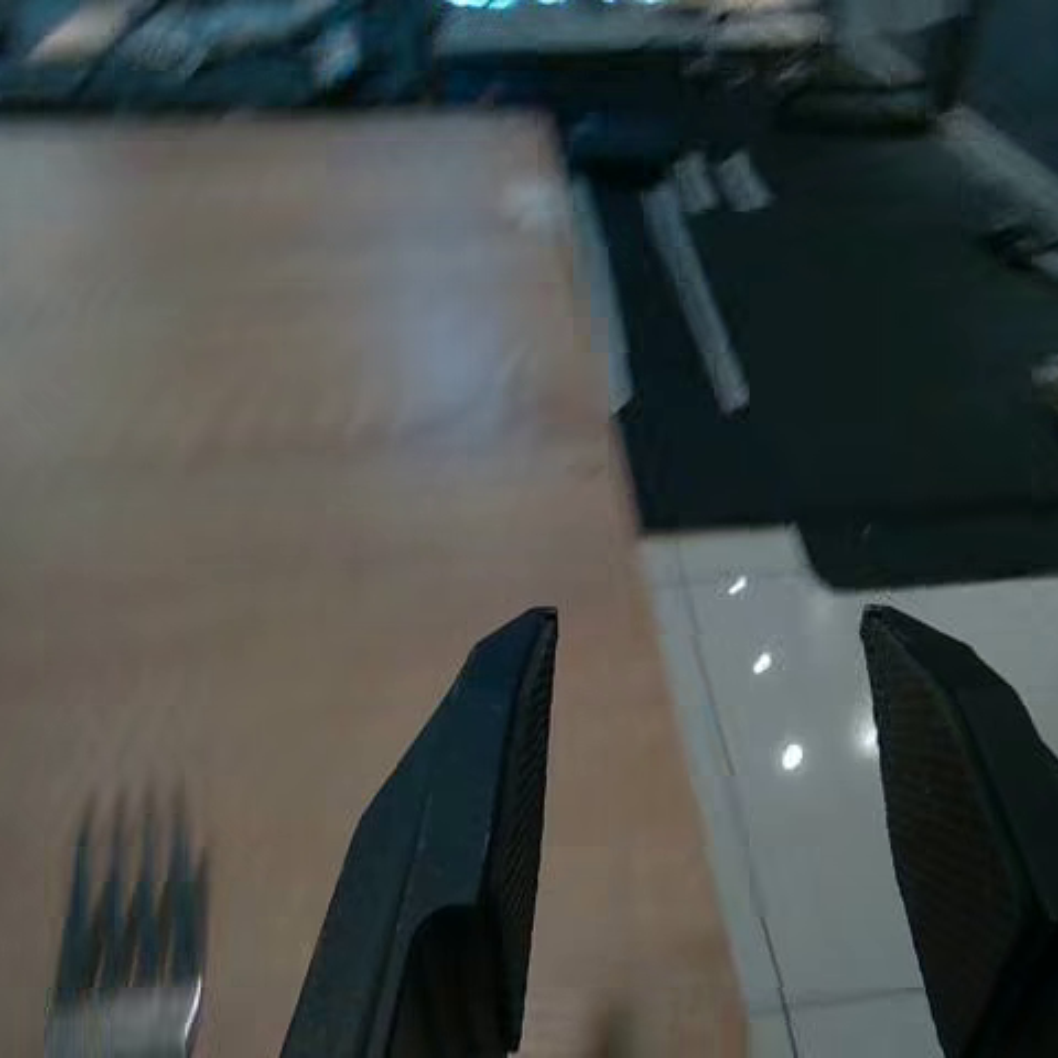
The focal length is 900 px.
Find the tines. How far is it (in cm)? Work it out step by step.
Pixel: (124, 973)
Edges: (130, 818), (130, 988)
Span in pixels = 988 - 818 = 170 px
True span ~ 3.1 cm
Distance from the camera = focal length * true span / span in pixels = 900 * 3.1 / 170 = 16.4 cm
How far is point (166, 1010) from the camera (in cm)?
14.5
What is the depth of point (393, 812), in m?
0.073
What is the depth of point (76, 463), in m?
0.256
